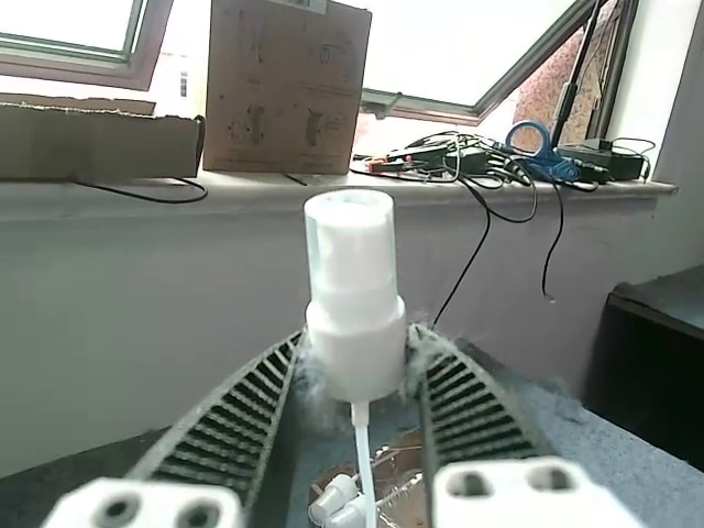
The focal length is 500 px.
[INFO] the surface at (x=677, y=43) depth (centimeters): 102.3
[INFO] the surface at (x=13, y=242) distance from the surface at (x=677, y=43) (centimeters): 121.3
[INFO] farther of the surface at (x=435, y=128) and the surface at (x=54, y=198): surface at (x=435, y=128)
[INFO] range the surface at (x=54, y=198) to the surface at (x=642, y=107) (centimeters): 115.3
